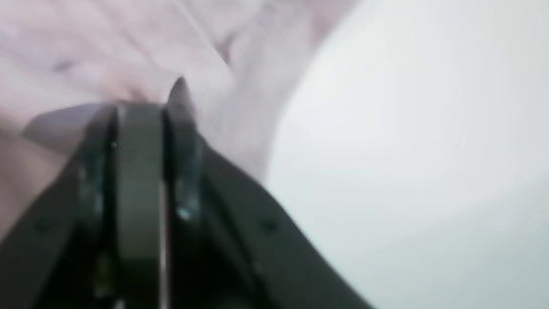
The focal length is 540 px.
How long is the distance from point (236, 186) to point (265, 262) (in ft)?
0.07

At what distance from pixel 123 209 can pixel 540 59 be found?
0.19 meters

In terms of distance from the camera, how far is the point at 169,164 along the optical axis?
0.10 meters

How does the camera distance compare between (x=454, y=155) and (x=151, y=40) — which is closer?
(x=151, y=40)

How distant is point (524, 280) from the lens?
276 millimetres

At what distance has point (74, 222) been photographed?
3.11 inches

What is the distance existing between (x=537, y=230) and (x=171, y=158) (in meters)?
0.22

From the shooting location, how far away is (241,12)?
155 millimetres

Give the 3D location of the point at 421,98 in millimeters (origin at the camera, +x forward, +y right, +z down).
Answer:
(206, 51, -20)

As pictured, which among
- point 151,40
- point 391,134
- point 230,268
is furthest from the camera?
point 391,134

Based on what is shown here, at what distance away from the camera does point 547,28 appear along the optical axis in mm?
221

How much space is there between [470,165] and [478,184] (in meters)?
0.01

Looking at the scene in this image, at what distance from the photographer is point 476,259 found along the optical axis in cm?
25.5

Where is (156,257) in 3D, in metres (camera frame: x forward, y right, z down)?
(0.088, -0.020, 0.017)

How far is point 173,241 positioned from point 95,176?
0.057ft

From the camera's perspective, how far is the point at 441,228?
23.7 centimetres

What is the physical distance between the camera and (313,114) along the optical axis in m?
0.19

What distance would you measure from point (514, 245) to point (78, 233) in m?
0.23

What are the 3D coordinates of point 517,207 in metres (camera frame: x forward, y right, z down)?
(0.253, 0.102, 0.023)

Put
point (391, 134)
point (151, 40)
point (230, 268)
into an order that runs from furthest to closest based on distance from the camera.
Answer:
point (391, 134) → point (151, 40) → point (230, 268)

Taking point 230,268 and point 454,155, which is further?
point 454,155

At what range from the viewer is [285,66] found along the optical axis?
17.1cm
